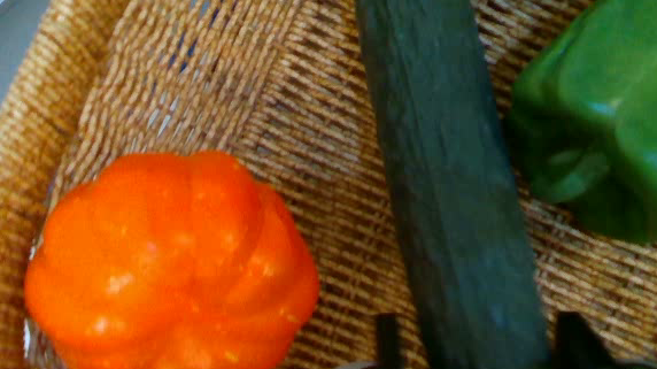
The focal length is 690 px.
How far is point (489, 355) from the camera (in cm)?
18.6
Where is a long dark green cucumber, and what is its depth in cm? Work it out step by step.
Position in the image: (451, 185)
Edge pixels: (396, 222), (516, 193)
Apparent size = sqrt((516 - 396)^2 + (222 - 193)^2) = 123 px
Physical size: about 3.6 cm
Depth = focal length * physical size / apparent size = 690 * 3.6 / 123 = 20.2 cm
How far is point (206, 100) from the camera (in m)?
0.248
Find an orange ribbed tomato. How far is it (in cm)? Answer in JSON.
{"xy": [171, 276], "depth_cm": 18.4}
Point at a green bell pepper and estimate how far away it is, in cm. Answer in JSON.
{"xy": [624, 128], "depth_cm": 18.2}
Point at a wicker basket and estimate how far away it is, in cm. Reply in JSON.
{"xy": [28, 128], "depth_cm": 19.8}
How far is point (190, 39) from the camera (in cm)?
23.9
